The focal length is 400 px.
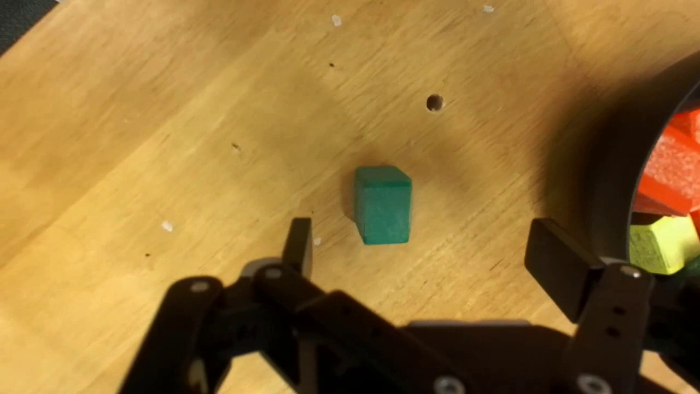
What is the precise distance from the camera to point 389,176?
200mm

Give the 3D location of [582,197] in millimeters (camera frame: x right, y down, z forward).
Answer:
(142, -1, 248)

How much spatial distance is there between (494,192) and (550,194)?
1.53 inches

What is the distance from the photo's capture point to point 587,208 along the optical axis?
0.753 ft

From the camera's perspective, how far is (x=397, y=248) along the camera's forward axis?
0.245 meters

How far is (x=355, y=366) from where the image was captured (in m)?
0.079

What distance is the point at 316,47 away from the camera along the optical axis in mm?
208

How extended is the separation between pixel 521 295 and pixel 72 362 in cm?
27.8

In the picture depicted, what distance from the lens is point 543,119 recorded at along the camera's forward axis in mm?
239

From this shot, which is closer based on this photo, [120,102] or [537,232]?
[537,232]

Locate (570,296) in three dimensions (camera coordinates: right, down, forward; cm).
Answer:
(7.2, 3.2, 13.2)

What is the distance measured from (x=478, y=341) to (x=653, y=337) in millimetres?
64

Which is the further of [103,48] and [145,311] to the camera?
[145,311]

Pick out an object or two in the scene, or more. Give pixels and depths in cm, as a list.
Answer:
- green block [386, 208]: 18.8 cm

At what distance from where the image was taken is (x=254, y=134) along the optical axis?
0.702 feet

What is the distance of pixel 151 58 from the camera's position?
7.73 inches

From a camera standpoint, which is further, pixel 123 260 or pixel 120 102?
pixel 123 260

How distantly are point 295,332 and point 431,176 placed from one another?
15.9 cm
